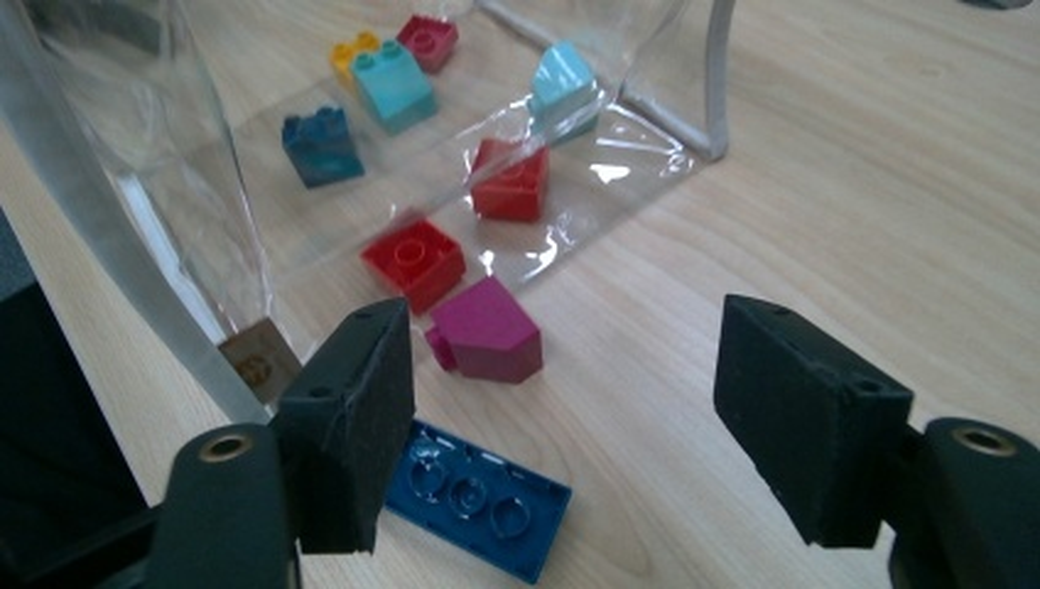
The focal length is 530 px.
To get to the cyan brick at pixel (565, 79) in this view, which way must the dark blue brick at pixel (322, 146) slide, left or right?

right

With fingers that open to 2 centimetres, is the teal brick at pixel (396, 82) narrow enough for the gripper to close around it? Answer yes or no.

No

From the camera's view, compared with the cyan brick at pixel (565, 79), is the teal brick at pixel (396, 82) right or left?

left

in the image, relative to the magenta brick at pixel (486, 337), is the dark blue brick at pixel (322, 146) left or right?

left

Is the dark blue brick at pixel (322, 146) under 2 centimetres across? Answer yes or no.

No

